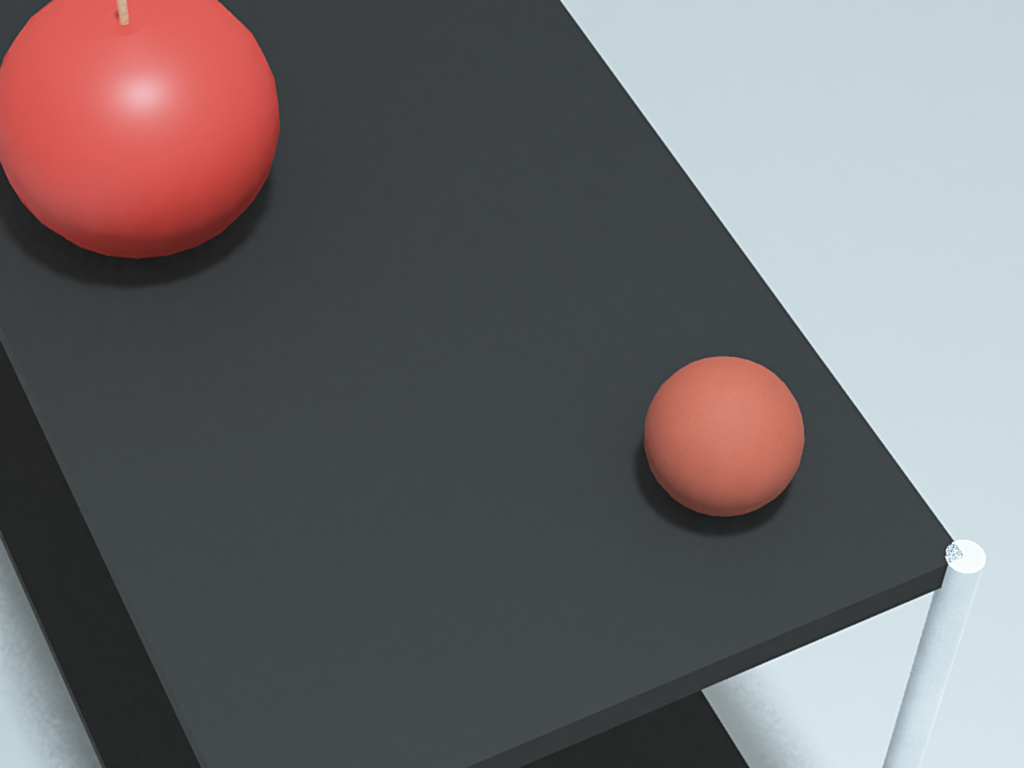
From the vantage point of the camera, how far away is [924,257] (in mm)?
967

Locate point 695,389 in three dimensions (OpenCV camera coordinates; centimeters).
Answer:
(4.5, 0.1, 59.1)

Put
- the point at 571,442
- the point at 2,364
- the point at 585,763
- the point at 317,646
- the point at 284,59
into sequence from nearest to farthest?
1. the point at 317,646
2. the point at 571,442
3. the point at 284,59
4. the point at 585,763
5. the point at 2,364

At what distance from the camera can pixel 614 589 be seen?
1.967 ft

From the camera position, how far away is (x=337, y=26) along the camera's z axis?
720 millimetres

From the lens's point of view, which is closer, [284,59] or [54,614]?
[284,59]

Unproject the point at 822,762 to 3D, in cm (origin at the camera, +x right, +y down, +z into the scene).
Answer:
(10.5, 12.8, 82.4)

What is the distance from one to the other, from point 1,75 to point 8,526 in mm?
269

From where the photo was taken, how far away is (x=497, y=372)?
2.102ft

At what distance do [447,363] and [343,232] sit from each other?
0.178 feet

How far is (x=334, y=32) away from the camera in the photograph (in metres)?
0.719

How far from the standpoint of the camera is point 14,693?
833mm

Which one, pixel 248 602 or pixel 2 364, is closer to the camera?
pixel 248 602

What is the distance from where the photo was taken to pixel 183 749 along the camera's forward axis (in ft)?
2.653

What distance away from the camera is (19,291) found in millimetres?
654

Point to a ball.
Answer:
[724, 436]

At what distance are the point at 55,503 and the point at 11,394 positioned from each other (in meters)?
0.054

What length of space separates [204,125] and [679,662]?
181mm
